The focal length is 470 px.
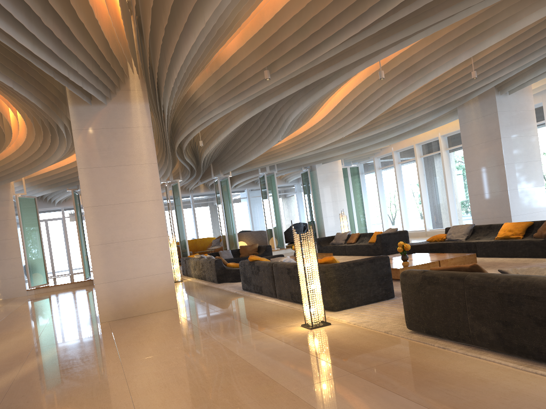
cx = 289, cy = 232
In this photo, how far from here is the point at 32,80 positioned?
6852mm

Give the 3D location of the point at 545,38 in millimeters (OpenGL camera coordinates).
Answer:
(4340, 3283, -8005)

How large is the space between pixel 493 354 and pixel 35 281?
16421 mm

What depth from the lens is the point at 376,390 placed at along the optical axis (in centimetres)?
309

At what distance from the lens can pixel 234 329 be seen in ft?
18.5

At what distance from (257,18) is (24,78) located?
3351mm

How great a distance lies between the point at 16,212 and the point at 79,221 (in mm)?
2003

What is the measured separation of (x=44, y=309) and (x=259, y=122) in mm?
6850

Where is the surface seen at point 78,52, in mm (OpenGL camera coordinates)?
(-2743, 2330, -6154)

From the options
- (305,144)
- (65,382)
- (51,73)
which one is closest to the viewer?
(65,382)

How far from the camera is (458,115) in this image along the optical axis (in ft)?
40.3

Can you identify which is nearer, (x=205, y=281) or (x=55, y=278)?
(x=205, y=281)

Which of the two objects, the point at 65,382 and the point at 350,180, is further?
the point at 350,180

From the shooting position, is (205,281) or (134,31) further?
(205,281)

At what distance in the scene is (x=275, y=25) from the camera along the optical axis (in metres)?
6.54

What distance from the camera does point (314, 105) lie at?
10.8m

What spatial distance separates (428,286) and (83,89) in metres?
6.10

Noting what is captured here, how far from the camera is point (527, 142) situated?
453 inches

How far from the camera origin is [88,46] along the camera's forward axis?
6215mm

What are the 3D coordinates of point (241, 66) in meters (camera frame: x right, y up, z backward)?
(-0.78, 2.72, -7.76)

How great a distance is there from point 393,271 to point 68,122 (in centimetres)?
697

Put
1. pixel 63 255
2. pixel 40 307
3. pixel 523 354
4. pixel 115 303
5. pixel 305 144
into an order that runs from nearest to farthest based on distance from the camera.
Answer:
1. pixel 523 354
2. pixel 115 303
3. pixel 40 307
4. pixel 305 144
5. pixel 63 255

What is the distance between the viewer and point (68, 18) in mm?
5469
